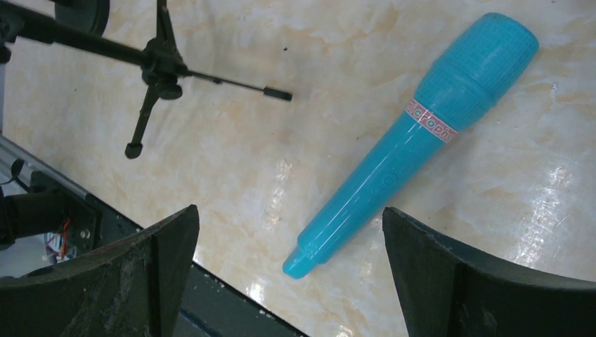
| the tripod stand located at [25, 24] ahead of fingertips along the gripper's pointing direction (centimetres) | 9 |
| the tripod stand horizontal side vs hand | left |
